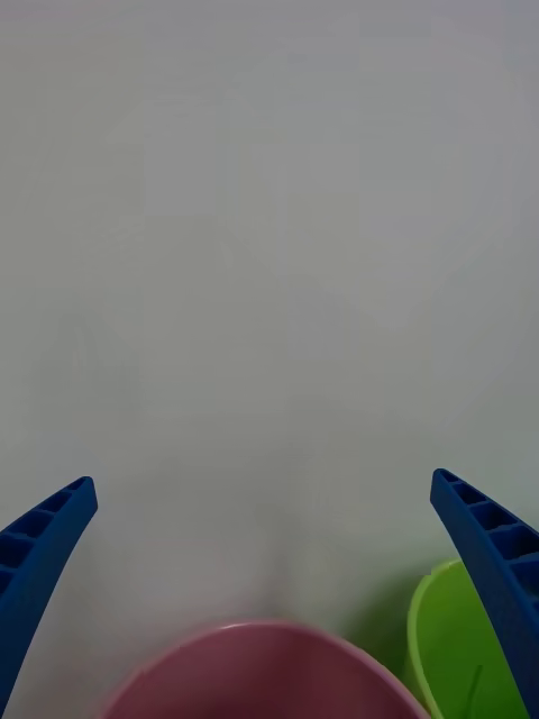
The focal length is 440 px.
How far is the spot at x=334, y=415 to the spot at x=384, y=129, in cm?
14.2
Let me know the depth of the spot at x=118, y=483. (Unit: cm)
20.8
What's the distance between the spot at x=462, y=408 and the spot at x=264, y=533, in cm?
13.9
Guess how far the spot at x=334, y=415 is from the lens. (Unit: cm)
23.6
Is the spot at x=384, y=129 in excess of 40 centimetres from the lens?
no
